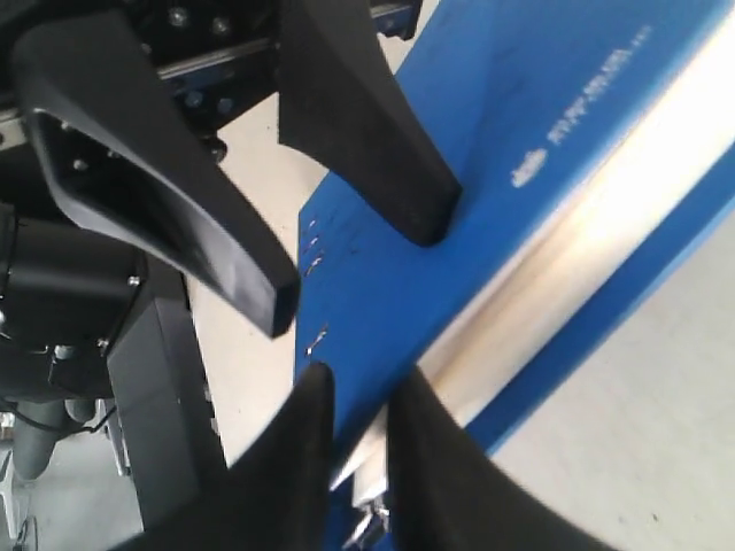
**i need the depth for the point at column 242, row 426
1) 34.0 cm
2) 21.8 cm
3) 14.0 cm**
1

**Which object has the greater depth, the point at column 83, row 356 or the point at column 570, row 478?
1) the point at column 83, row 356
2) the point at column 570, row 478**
1

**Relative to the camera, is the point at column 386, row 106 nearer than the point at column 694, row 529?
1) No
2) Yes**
2

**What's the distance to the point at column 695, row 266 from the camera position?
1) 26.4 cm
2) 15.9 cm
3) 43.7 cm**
2

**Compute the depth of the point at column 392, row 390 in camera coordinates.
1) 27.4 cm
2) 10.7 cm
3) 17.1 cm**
2

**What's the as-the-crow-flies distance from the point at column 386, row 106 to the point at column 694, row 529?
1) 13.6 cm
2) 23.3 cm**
1

